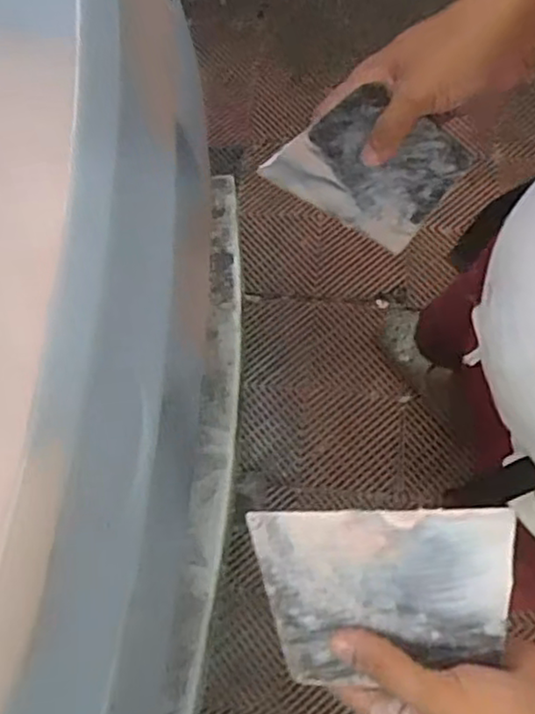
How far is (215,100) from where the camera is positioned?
182.1 centimetres

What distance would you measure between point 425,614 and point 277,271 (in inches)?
46.24

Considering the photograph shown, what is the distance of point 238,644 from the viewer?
4.209 ft

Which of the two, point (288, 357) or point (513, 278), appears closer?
point (513, 278)

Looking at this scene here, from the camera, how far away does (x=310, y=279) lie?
1.504 meters

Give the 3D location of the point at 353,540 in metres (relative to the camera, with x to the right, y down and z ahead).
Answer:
(0.048, 0.103, 0.388)

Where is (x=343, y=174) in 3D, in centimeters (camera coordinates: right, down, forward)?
(5.5, -13.3, 48.1)

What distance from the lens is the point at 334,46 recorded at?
1852 mm

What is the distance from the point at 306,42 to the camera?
1.843 metres

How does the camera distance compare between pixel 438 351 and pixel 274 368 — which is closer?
pixel 438 351

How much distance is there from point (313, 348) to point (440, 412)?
0.969 ft

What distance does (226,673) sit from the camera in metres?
1.267

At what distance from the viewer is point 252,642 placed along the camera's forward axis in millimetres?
1285

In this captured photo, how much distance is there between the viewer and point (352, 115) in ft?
1.460

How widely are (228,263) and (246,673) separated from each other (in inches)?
30.16

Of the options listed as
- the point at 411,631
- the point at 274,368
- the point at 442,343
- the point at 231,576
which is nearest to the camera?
the point at 411,631

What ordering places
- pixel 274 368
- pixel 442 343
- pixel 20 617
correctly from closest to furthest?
pixel 20 617 < pixel 442 343 < pixel 274 368

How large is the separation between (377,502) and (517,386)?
3.212ft

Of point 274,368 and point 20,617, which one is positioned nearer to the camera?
point 20,617

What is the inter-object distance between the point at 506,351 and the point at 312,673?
22.1 cm

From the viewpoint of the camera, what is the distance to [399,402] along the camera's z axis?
1419mm

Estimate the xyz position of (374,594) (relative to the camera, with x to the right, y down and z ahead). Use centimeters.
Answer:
(6.0, 13.2, 38.9)

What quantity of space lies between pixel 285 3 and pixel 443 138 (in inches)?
60.10
